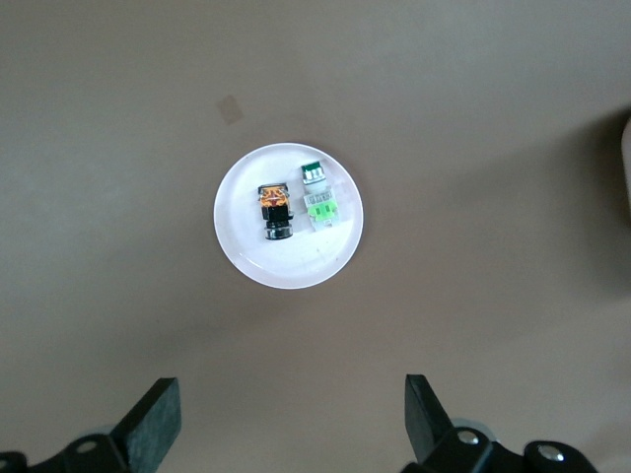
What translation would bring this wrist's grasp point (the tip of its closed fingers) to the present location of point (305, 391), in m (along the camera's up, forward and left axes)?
(-0.159, 0.395, 0.009)

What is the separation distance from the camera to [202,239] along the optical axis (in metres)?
0.494

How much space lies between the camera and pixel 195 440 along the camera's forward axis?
578mm

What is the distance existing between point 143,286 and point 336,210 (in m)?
0.278

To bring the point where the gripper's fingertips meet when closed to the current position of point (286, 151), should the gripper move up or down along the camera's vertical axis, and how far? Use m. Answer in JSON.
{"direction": "up", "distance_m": 0.170}

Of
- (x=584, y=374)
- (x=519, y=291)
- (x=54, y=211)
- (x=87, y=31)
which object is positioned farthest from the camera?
(x=584, y=374)

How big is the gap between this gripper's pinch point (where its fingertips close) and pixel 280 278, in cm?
34.4

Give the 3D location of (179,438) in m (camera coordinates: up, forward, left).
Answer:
(-0.300, 0.576, 0.211)

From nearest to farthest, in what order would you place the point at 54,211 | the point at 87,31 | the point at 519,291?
the point at 87,31, the point at 54,211, the point at 519,291

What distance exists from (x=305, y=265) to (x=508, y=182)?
0.281 m

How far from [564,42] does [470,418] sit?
523mm

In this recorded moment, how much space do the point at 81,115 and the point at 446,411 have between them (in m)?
0.637

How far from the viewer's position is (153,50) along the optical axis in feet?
1.418

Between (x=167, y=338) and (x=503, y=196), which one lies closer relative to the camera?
(x=503, y=196)

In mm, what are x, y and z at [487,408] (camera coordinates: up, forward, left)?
(-254, 575, -256)

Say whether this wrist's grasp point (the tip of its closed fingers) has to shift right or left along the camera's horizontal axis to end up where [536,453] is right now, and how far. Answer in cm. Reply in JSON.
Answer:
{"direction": "right", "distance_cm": 6.6}

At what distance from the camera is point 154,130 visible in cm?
45.6

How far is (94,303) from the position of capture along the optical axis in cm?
51.4

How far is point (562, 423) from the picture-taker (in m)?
0.585

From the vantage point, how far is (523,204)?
491 mm

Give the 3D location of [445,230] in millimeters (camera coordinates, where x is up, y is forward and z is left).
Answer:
(14, 498, -165)

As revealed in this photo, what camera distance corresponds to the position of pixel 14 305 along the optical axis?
1.680 ft

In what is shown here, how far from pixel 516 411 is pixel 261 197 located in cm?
49.8

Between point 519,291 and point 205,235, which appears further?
point 519,291

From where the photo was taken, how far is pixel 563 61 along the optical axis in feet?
1.462

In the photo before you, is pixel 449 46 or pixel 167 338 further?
pixel 167 338

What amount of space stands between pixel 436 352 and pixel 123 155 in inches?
19.36
